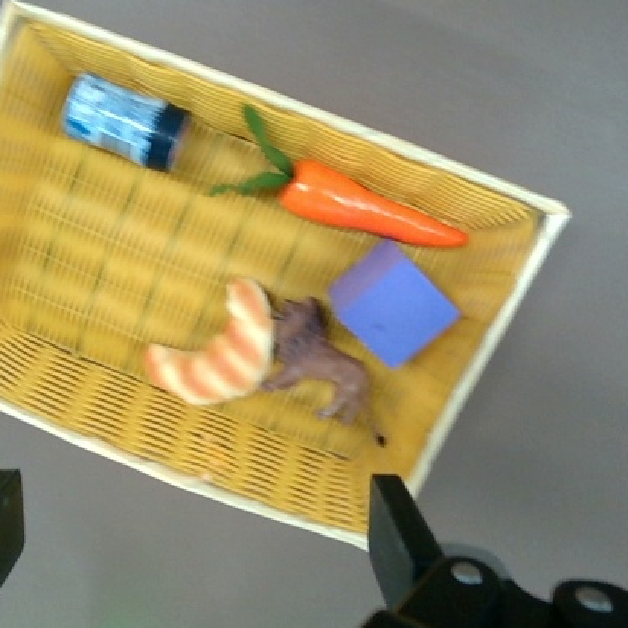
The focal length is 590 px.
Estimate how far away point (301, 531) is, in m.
0.52
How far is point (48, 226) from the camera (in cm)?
47.3
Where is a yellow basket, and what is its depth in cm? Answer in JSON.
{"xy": [83, 255], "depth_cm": 47.7}
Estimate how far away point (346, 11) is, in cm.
41.9
